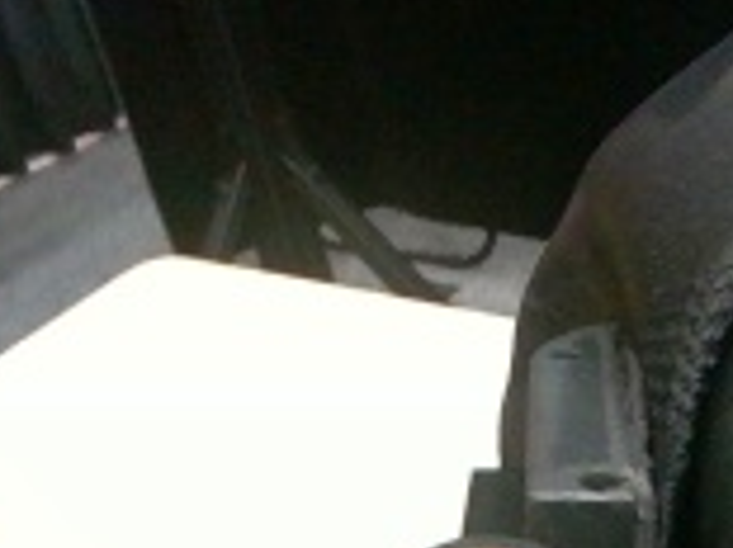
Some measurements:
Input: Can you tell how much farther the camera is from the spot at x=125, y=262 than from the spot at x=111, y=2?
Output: Approximately 0.64 meters.
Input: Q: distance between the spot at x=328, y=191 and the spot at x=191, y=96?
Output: Approximately 0.23 meters.
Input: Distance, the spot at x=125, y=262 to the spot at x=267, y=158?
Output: Approximately 0.64 meters.
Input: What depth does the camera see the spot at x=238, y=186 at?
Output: Approximately 1.62 meters.
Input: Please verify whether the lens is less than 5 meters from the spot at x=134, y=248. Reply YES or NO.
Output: YES.
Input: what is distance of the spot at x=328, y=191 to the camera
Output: Approximately 1.61 meters.
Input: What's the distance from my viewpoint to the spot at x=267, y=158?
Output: Approximately 1.58 meters.
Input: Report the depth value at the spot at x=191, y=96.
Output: Approximately 1.57 meters.
